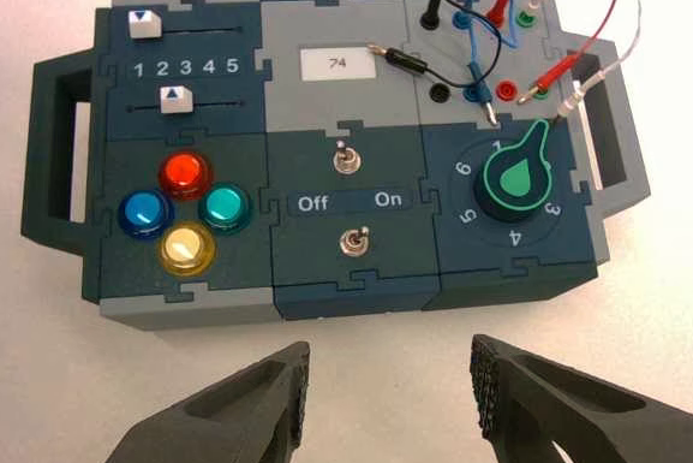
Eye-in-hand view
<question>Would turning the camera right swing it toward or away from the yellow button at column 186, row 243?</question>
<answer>away from</answer>
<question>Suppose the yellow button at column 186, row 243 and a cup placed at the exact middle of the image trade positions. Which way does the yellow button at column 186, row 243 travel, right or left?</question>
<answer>right</answer>
